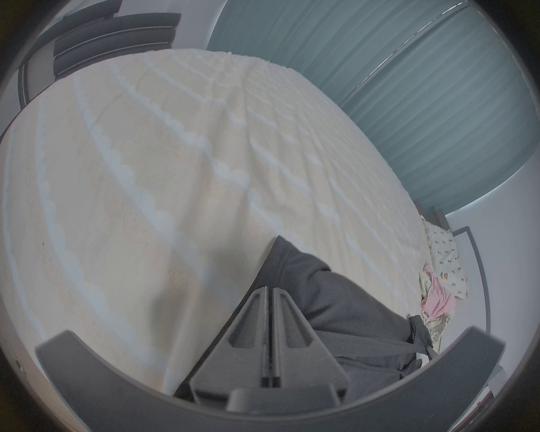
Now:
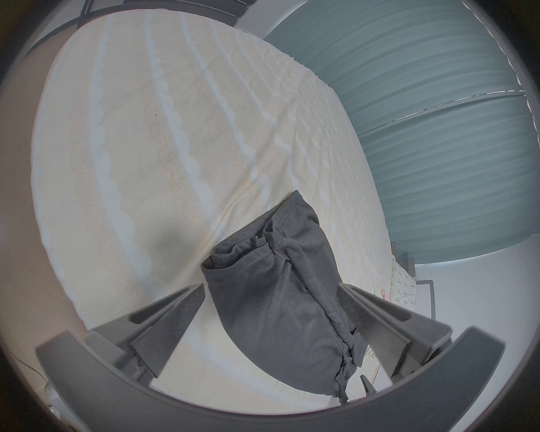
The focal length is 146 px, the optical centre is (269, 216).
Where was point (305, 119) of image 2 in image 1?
[264, 113]
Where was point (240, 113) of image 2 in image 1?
[143, 161]
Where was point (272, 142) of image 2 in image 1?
[208, 178]
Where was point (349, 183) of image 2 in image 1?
[353, 167]
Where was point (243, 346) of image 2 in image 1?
out of view
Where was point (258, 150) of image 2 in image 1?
[183, 209]
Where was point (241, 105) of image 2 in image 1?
[144, 146]
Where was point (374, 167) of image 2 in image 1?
[368, 131]
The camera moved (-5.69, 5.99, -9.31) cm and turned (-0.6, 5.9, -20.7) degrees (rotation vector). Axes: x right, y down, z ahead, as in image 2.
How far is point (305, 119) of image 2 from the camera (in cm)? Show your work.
Match in image 1: (264, 113)
Lens distortion: too large to triangulate
Depth by eye ≈ 32.9 cm
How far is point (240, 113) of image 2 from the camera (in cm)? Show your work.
Match in image 1: (143, 161)
Lens distortion: too large to triangulate
Depth by eye ≈ 18.4 cm
